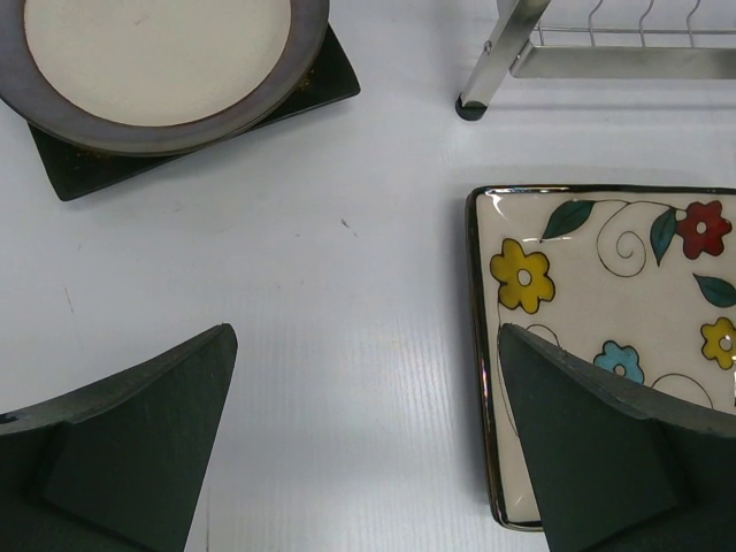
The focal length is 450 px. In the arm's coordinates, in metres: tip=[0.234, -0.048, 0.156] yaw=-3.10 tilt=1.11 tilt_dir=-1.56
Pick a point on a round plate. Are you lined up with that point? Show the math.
Round plate: pixel (27, 91)
Where the gripper would land if lowered vertically: (350, 360)
Offset right in the image ≈ -0.197 m
Offset up in the image ≈ 0.153 m
Image right, in the arm's axes = (cos(yaw), sin(yaw)) = (cos(-3.10), sin(-3.10)) = (-0.999, -0.042)
Image up, in the arm's axes = (-sin(yaw), cos(yaw)) = (0.042, -0.999)
Move = offset right × image right + offset up × image up = -0.197 × (-0.999, -0.042) + 0.153 × (0.042, -0.999) = (0.203, -0.145) m
Target = tip + move = (0.234, -0.048) + (0.203, -0.145) = (0.437, -0.193) m
Distance to move = √(0.203² + (-0.145)²) = 0.249 m
Lined up (within 0.02 m)? 0.249 ≥ 0.02, so no
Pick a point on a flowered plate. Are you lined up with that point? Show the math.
Flowered plate: pixel (619, 273)
Where the gripper would land if lowered vertically: (350, 360)
Offset right in the image ≈ 0.181 m
Offset up in the image ≈ 0.058 m
Image right, in the arm's axes = (cos(yaw), sin(yaw)) = (cos(-3.10), sin(-3.10)) = (-0.999, -0.042)
Image up, in the arm's axes = (-sin(yaw), cos(yaw)) = (0.042, -0.999)
Move = offset right × image right + offset up × image up = 0.181 × (-0.999, -0.042) + 0.058 × (0.042, -0.999) = (-0.178, -0.066) m
Target = tip + move = (0.234, -0.048) + (-0.178, -0.066) = (0.056, -0.114) m
Distance to move = √((-0.178)² + (-0.066)²) = 0.190 m
Lined up (within 0.02 m)? 0.190 ≥ 0.02, so no
